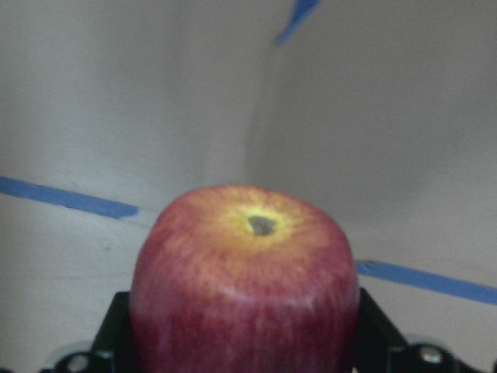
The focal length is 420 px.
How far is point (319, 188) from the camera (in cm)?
20.5
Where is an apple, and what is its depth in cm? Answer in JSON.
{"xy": [244, 286], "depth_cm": 14.8}
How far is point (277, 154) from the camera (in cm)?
20.2
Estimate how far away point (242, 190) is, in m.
0.200
